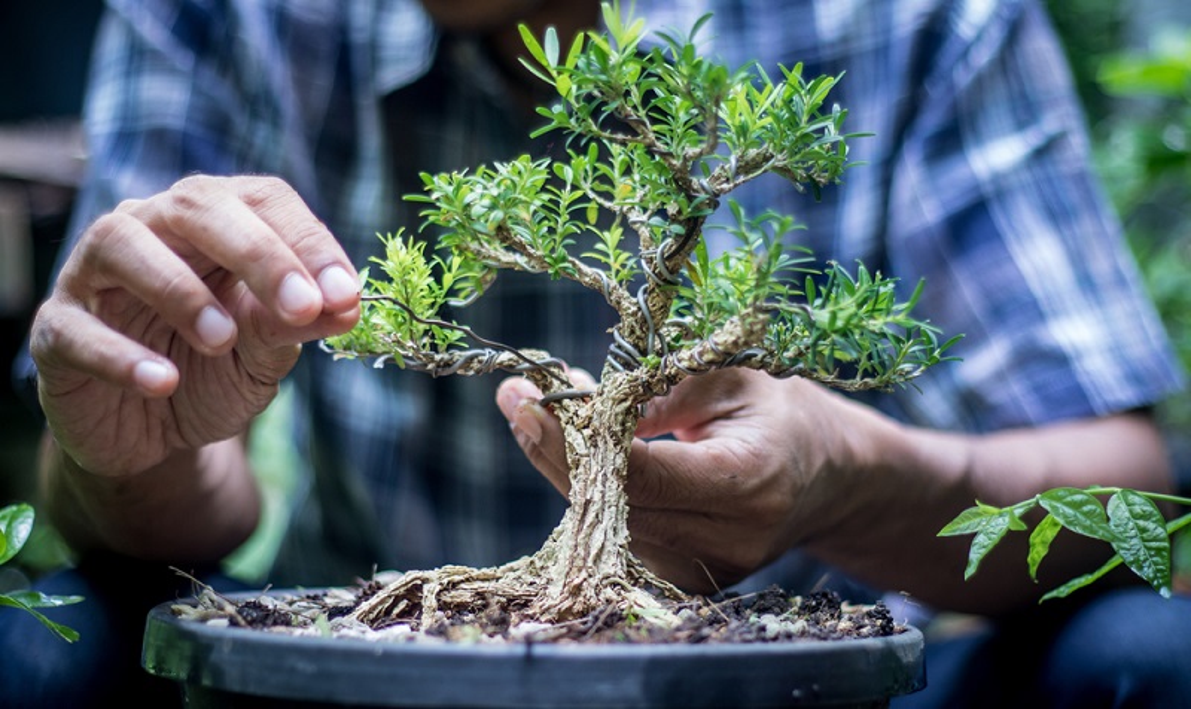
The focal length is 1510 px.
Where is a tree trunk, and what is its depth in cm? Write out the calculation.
Location: (593, 510)
Edge pixels: (575, 617), (617, 376)
Apparent size = √((617 − 575)² + (617 − 376)²) = 245 px
Physical size ≈ 8.2 cm
Depth = focal length × physical size ÷ apparent size = 1510 × 8.2 ÷ 245 = 50.5 cm
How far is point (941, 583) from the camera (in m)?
0.720
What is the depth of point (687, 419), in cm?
56.2
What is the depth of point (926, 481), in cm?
67.6
